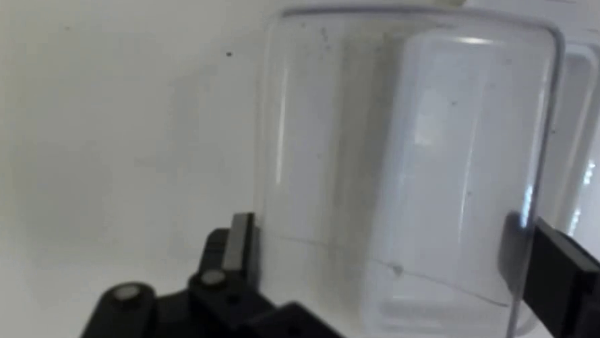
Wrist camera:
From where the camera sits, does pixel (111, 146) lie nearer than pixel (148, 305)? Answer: No.
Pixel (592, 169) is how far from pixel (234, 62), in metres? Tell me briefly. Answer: Estimated: 0.191 meters.
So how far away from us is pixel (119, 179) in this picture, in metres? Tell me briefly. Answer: 0.242 meters, roughly.
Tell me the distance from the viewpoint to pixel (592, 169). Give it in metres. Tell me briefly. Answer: 0.261 meters from the camera.
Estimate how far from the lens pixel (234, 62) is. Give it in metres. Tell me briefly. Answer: Looks like 0.233 meters.
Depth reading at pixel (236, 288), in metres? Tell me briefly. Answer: 0.114 meters, roughly.
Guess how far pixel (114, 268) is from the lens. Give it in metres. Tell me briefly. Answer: Roughly 0.252 meters.
